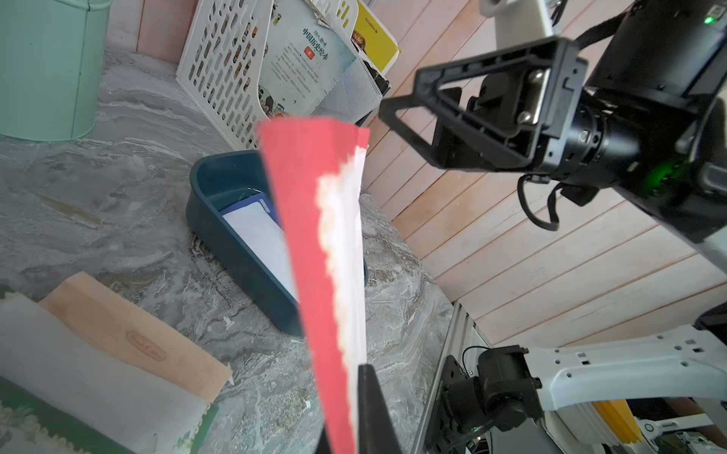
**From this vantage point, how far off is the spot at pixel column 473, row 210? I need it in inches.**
25.3 inches, roughly.

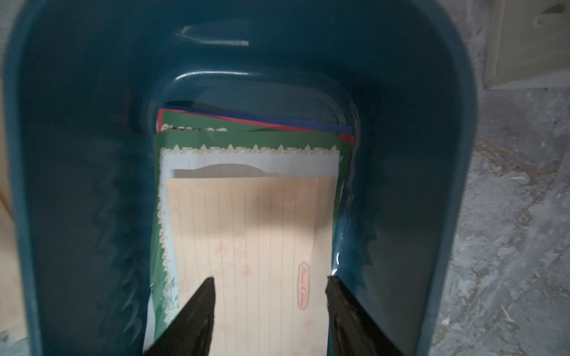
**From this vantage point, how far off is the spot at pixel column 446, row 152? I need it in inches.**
2.8 inches, roughly.

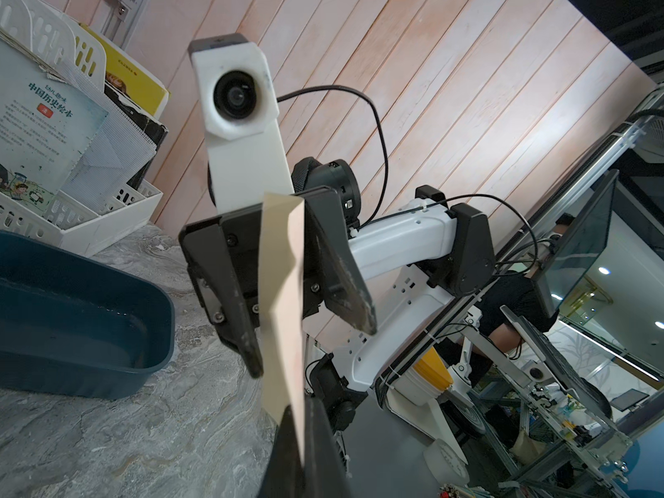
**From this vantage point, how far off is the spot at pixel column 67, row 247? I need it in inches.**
13.7 inches, roughly.

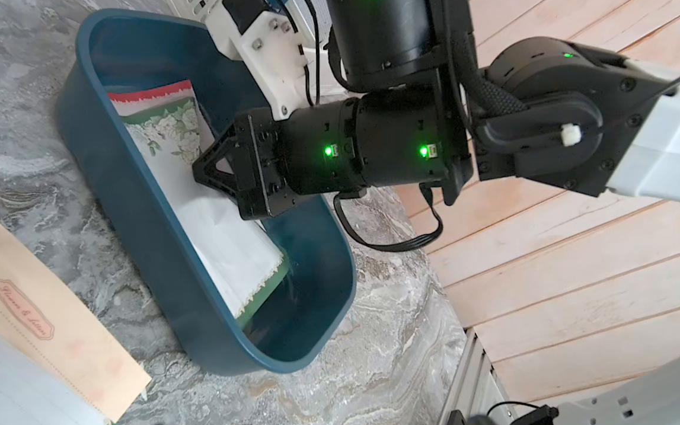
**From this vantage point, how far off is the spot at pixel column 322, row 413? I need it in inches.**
13.3 inches, roughly.

